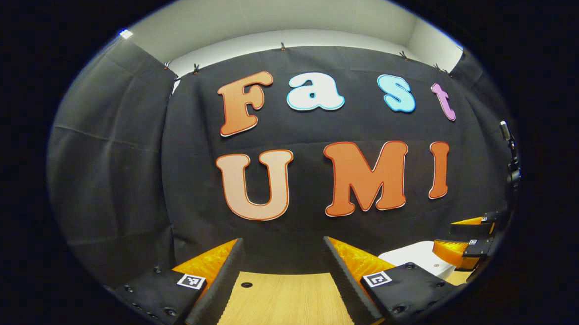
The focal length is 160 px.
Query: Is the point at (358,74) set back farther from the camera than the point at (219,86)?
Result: nope
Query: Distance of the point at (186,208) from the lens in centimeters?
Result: The camera is separated from the point at (186,208) by 39.4 centimetres.
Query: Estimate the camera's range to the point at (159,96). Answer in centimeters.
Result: The depth at the point at (159,96) is 40.0 centimetres.
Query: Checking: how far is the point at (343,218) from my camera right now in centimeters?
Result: Along the camera's viewing axis, the point at (343,218) is 35.0 centimetres out.
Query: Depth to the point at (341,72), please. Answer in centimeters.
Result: The photo places the point at (341,72) at a depth of 36.6 centimetres.
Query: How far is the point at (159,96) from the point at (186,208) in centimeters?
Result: The 3D distance between the point at (159,96) and the point at (186,208) comes to 48.7 centimetres.
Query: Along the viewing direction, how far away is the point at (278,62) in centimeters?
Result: The camera sees the point at (278,62) at a depth of 38.4 centimetres.
